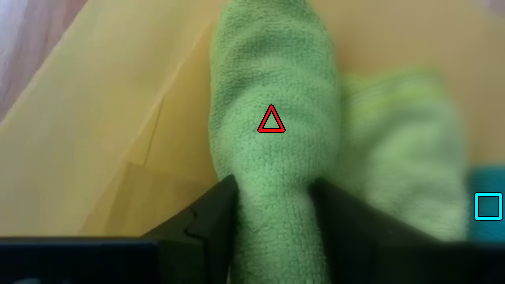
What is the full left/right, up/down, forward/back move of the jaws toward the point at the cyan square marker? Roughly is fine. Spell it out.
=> Right by eleven centimetres, down by two centimetres, forward by two centimetres
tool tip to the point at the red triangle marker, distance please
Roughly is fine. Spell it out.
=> Three centimetres
